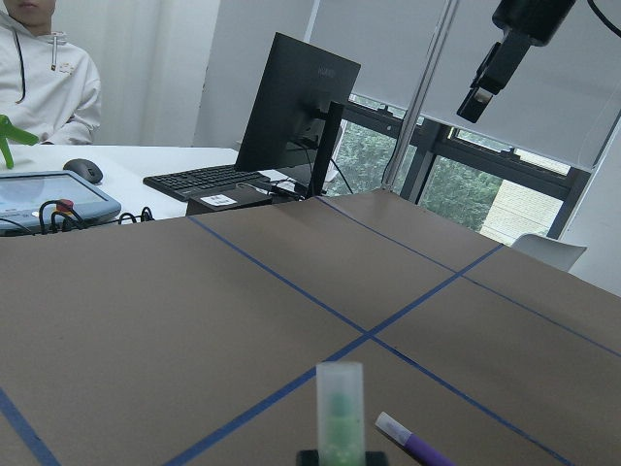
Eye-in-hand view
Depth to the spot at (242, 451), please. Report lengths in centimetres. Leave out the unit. 38.9
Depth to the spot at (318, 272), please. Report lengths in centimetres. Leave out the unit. 75.9
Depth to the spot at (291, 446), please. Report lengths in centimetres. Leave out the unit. 40.9
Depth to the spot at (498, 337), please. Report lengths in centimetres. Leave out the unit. 72.7
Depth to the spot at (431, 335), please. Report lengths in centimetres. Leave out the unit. 67.1
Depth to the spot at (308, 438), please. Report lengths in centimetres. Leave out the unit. 42.3
